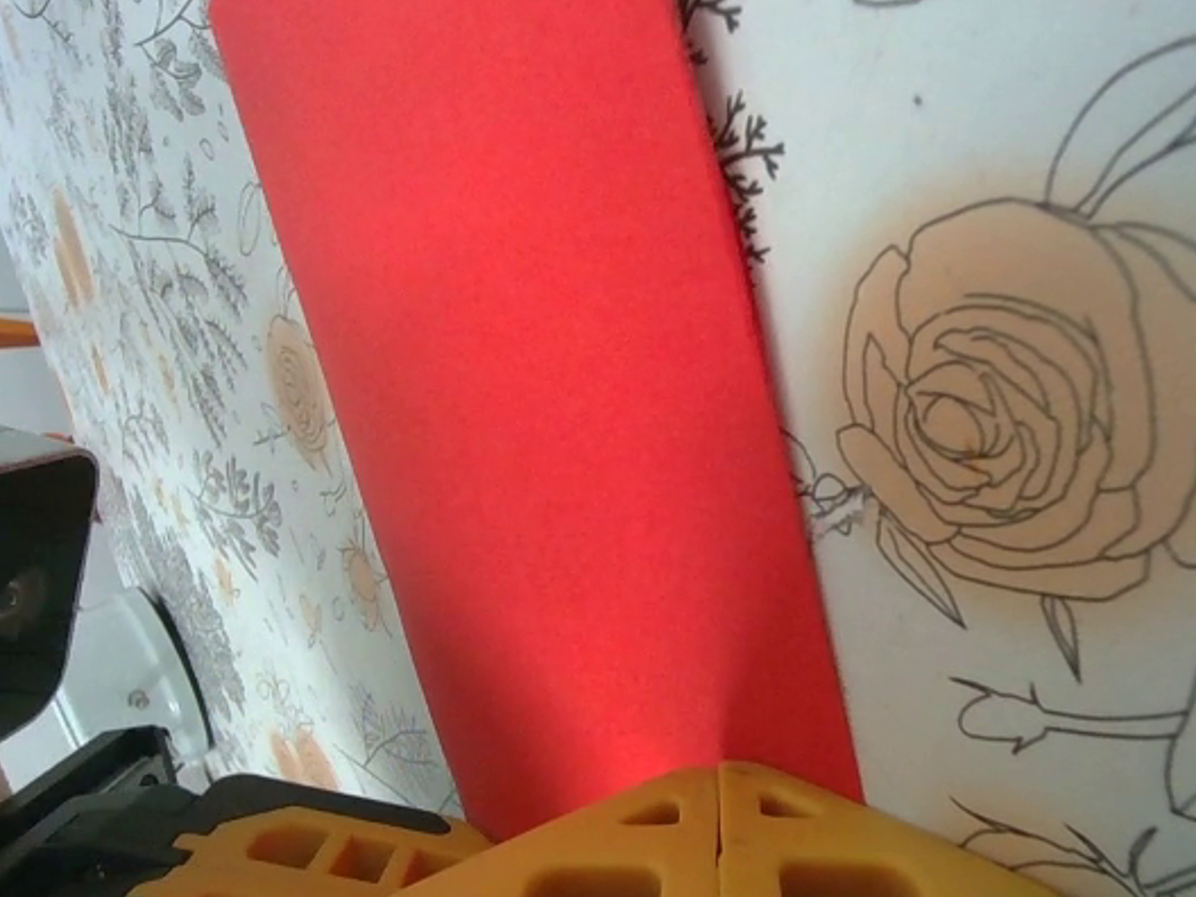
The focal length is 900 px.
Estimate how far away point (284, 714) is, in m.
0.27
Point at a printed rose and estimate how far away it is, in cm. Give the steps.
Position in the image: (1065, 408)
Opposite edges: (1069, 217), (1143, 579)
Span in pixels = sqrt((1143 - 1069)^2 + (579 - 217)^2) = 369 px
True span: about 2.2 cm
Distance = focal length * true span / span in pixels = 900 * 2.2 / 369 = 5.4 cm
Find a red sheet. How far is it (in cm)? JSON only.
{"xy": [472, 118], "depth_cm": 9.3}
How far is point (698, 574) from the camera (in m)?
0.09
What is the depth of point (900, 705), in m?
0.07
